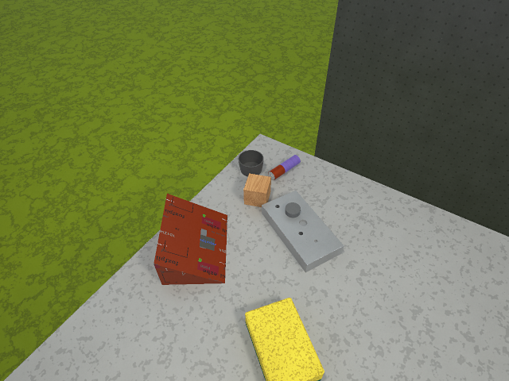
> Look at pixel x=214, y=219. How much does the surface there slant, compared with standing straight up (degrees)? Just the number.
58
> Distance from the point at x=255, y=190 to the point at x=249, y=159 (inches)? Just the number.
4
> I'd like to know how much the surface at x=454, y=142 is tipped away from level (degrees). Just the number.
90
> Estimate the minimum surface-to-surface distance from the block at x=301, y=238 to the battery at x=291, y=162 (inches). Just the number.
2
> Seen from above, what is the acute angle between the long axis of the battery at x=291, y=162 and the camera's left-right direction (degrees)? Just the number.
42
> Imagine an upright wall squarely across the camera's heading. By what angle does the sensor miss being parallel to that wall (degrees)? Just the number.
48
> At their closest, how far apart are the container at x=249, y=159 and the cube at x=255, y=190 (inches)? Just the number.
1
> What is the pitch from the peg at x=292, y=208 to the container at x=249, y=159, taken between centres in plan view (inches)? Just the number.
5
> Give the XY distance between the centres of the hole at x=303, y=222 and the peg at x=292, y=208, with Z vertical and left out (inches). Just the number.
1
